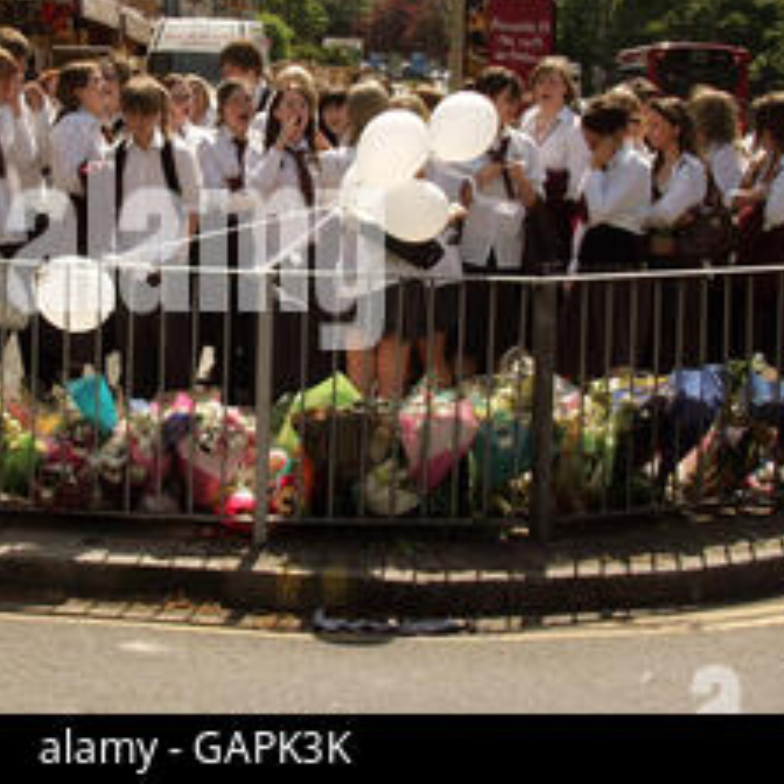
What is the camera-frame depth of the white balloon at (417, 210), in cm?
665.0
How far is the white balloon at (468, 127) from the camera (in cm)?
690.2
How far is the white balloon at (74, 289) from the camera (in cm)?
609.0
